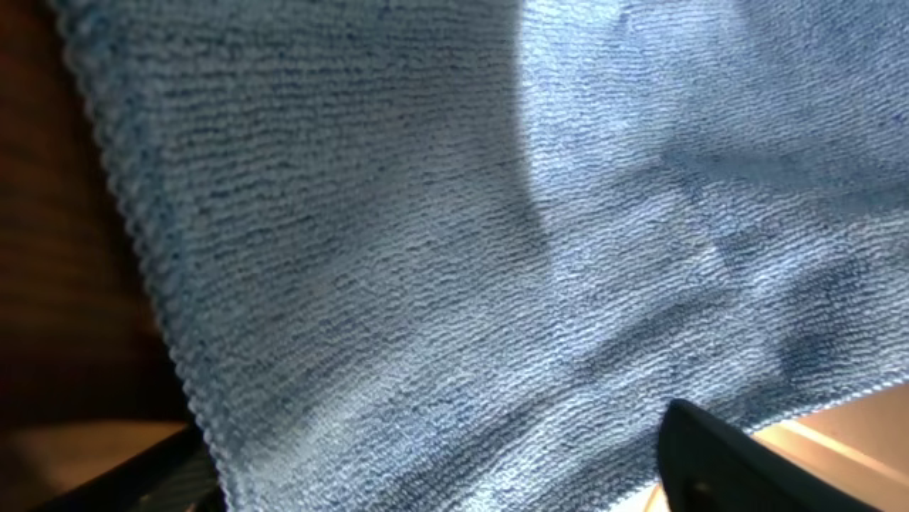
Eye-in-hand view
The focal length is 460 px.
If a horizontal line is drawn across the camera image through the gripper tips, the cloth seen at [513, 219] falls above it.
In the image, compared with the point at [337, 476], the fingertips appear higher.
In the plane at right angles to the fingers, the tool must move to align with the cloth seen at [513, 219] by 1.4 cm right and 3.1 cm up.
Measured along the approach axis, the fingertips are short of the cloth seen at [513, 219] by 3.4 cm.
